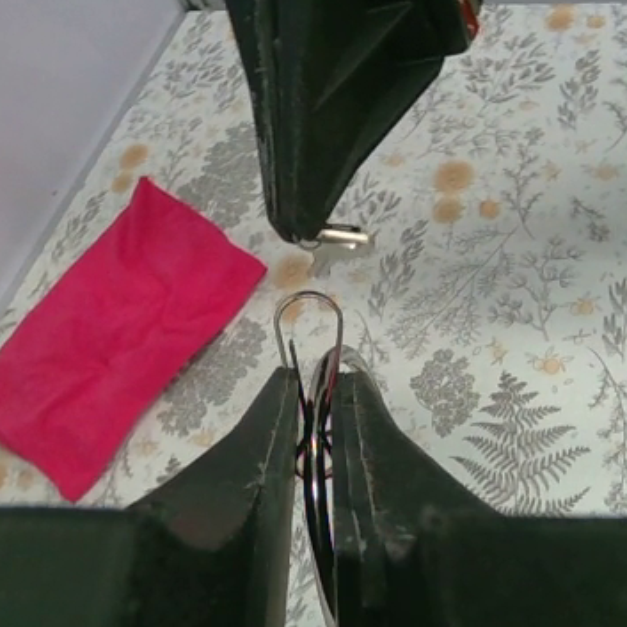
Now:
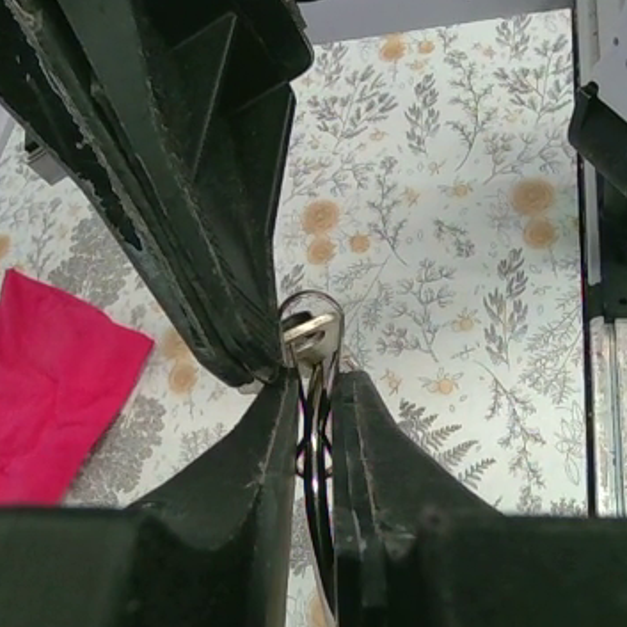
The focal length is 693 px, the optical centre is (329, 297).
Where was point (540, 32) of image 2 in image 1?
out of view
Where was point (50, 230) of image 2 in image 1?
[186, 147]
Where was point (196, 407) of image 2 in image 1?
[296, 338]
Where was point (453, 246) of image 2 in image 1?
[587, 228]
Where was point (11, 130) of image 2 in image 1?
[165, 48]
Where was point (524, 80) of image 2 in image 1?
out of view
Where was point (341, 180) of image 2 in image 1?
[482, 143]
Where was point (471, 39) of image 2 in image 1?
out of view
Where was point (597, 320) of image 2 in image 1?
out of view
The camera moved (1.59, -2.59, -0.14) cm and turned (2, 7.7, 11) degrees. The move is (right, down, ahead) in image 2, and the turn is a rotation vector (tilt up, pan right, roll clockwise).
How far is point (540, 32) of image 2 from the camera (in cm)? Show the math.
Same point in image 1: out of view, so can't triangulate
Estimated depth ≈ 71.1 cm
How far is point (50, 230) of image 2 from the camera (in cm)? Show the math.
Same point in image 1: (186, 147)
Lens distortion: small
Without the rotation = (186, 147) rotated by (-2, -7.7, -11) degrees = (62, 207)
Parallax in y = 207 − 230 = -23 px
Pixels from centre = 207 − 297 = -90 px
Depth = (focal length × move down − pixels from centre × move ahead) ÷ parallax = (693 × (-2.59) − (-90) × (-0.14)) ÷ (-23) = (-1794.87 − 12.6) ÷ (-23) = -1807.47 ÷ (-23) = 78.6 cm
